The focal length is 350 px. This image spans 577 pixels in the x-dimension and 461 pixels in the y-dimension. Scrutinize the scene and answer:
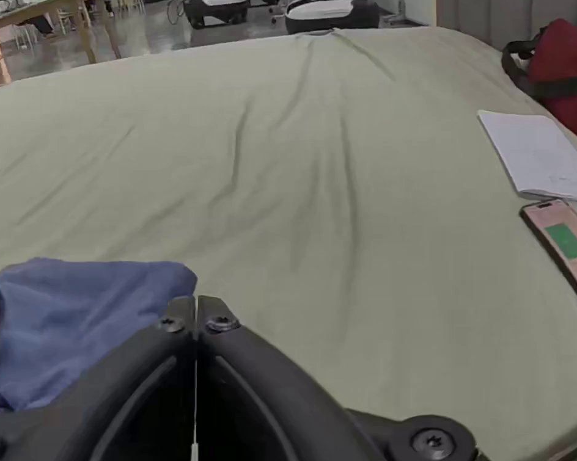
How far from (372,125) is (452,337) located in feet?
1.139

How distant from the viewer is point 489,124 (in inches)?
19.33

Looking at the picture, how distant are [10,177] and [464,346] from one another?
0.639 m

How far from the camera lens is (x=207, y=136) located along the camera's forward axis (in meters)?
0.505

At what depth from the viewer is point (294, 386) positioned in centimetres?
8.6

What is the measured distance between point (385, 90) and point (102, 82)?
28.69 inches

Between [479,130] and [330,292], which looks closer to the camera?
[330,292]

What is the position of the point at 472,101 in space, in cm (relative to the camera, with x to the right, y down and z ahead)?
(34.7, -20.7, 55.8)

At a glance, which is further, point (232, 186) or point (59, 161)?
point (59, 161)

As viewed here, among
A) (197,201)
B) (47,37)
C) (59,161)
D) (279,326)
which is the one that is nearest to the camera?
(279,326)

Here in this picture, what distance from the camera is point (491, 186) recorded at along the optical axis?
0.394 m

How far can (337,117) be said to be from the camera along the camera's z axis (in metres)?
0.536

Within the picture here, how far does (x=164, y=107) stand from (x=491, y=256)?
0.586m

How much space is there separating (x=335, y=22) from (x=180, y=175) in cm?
223.5

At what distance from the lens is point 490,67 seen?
2.183ft

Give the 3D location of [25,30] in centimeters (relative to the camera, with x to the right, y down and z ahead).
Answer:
(-481.7, -362.5, 435.1)

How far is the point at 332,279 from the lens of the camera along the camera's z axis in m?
0.314

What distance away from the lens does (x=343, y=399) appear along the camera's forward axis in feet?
0.779

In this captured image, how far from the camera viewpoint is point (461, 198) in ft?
1.254

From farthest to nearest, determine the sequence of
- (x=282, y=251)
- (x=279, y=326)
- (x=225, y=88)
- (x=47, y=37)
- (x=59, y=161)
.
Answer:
(x=47, y=37)
(x=225, y=88)
(x=59, y=161)
(x=282, y=251)
(x=279, y=326)

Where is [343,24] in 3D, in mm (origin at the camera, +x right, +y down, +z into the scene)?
(456, -1399, 2149)

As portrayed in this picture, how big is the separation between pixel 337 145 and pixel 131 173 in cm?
29.0

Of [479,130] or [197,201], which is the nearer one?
[197,201]
